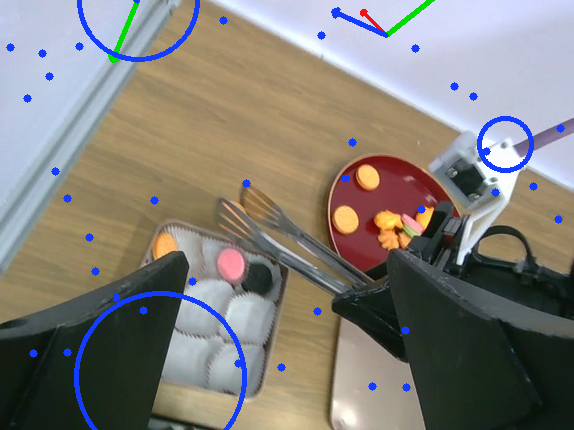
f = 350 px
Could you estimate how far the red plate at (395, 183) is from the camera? About 67.8 centimetres
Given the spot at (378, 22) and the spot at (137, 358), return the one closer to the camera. The spot at (137, 358)
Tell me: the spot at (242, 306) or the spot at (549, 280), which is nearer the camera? The spot at (549, 280)
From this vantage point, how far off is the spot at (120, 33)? About 59.3 centimetres
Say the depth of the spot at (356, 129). About 69.6 centimetres
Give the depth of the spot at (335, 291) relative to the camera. About 30.0 centimetres
